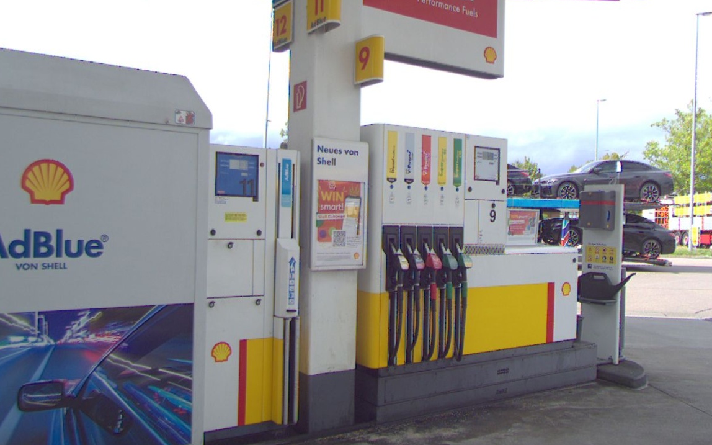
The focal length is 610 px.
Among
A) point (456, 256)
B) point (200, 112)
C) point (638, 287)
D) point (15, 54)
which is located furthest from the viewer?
point (638, 287)

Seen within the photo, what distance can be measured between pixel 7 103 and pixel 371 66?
2.25 meters

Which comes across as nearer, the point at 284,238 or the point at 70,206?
the point at 70,206

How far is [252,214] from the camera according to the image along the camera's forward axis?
3907 millimetres

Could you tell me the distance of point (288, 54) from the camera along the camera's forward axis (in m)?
4.42

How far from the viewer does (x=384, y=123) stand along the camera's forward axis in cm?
447

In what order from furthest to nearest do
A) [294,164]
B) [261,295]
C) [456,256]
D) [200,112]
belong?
1. [456,256]
2. [294,164]
3. [261,295]
4. [200,112]

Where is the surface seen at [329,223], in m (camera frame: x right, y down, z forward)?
(-0.19, 0.01, 4.25)

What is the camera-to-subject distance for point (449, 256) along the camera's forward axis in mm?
4729

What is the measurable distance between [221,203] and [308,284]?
834 mm

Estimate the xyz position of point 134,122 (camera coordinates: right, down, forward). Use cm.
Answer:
(-123, -53, 336)

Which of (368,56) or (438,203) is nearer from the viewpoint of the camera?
(368,56)

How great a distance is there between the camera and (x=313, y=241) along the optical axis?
4.18 meters

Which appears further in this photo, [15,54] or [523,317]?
[523,317]

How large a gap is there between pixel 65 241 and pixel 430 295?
8.50 feet

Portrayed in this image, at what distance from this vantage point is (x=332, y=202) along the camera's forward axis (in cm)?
425

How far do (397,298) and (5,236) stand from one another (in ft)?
8.60

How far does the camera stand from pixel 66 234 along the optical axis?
3146mm

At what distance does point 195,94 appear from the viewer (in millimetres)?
3586

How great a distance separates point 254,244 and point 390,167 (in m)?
1.19

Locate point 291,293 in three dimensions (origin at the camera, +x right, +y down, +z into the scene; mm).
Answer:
(-450, 478, 4246)

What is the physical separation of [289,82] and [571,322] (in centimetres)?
342

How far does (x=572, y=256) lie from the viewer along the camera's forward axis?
229 inches
